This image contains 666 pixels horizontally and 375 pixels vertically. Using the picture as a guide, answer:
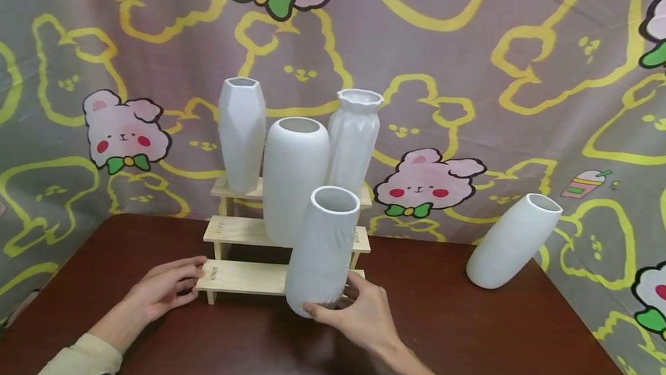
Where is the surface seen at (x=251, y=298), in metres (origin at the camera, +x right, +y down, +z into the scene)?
(-0.153, 0.231, 0.583)

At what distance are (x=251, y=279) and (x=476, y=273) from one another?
0.44 metres

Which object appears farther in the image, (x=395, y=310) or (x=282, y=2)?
(x=395, y=310)

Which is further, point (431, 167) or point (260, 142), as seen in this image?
point (431, 167)

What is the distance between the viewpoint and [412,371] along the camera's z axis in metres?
0.39

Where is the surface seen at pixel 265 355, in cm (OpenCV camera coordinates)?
(-10.7, 29.5, 49.2)

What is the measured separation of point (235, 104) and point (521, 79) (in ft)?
1.41

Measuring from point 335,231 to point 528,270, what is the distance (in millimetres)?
597

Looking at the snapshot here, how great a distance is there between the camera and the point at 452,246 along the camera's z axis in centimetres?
80.2

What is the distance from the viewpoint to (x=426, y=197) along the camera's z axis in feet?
2.24

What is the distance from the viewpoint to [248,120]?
0.47m

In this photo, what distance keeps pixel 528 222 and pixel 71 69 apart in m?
0.81

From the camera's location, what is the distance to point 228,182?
1.818 ft

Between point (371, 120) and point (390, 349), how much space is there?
34.9 cm

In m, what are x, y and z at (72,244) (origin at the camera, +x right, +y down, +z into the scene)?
(-0.507, 0.123, 0.573)

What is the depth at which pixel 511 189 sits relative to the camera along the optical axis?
0.65 metres

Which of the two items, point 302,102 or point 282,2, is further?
point 302,102

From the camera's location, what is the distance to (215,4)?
43.1 centimetres

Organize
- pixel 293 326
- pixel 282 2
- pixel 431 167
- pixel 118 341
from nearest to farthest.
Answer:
pixel 118 341
pixel 282 2
pixel 293 326
pixel 431 167

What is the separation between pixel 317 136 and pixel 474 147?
31.7 cm

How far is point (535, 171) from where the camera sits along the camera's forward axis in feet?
2.04

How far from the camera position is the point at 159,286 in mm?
461

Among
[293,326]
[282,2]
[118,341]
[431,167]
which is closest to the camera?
[118,341]
